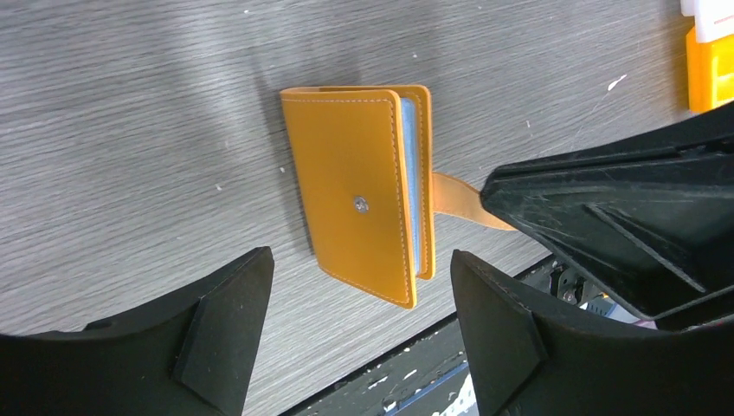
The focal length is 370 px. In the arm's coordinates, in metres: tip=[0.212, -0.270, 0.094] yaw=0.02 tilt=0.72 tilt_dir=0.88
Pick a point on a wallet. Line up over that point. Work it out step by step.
Wallet: pixel (376, 192)
Spot straight below the gripper: (290, 199)
Error right in the picture ≈ 0.019 m
Error up in the picture ≈ 0.018 m
Picture right, in the arm's axes = (cos(yaw), sin(yaw)) = (cos(0.02), sin(0.02)) = (1.000, 0.020)
Picture up, in the arm's axes = (-sin(yaw), cos(yaw)) = (-0.020, 1.000)
Move = error right · picture right + error up · picture up = 0.019 · (1.000, 0.020) + 0.018 · (-0.020, 1.000) = (0.019, 0.018) m
Target = tip + move = (0.212, -0.270) + (0.019, 0.018) = (0.231, -0.252) m
Length of the move = √(0.019² + 0.018²) = 0.026 m
Lined up to begin with (within 0.02 m)? 0.026 ≥ 0.02, so no
